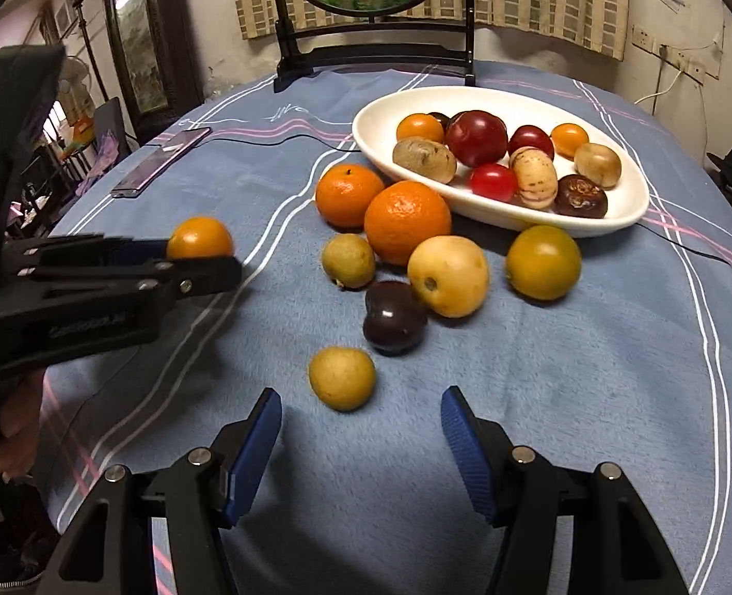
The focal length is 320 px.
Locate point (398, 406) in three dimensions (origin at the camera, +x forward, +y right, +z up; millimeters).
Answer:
(124, 13, -44)

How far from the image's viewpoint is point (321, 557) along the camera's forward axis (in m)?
0.09

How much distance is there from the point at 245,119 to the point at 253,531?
0.46 meters

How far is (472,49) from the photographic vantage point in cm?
38.8

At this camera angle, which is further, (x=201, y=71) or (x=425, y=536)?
(x=201, y=71)

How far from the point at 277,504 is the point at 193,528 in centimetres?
6.4

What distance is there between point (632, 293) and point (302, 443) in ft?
0.66

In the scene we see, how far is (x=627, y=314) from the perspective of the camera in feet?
0.44

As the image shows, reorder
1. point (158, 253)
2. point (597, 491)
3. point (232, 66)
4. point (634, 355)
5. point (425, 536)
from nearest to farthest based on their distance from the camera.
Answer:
point (597, 491)
point (425, 536)
point (634, 355)
point (158, 253)
point (232, 66)

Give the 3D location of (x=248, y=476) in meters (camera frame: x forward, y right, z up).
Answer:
(0.074, -0.033, -0.050)

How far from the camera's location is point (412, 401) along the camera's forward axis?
0.409 ft

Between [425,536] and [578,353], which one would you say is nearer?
[425,536]

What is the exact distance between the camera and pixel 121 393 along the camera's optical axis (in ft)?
0.44

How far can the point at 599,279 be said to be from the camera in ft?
0.50

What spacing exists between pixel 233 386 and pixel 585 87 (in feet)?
2.38

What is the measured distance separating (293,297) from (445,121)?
0.605ft

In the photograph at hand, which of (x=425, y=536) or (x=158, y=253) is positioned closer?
(x=425, y=536)

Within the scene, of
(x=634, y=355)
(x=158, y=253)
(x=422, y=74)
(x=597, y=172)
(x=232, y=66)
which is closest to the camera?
(x=634, y=355)

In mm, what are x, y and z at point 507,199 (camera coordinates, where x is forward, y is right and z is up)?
(179, 89, 62)

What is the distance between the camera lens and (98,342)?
6.8cm

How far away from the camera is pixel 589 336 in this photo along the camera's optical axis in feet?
0.43

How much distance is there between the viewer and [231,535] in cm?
9.1

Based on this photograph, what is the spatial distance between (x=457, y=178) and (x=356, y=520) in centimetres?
21.4
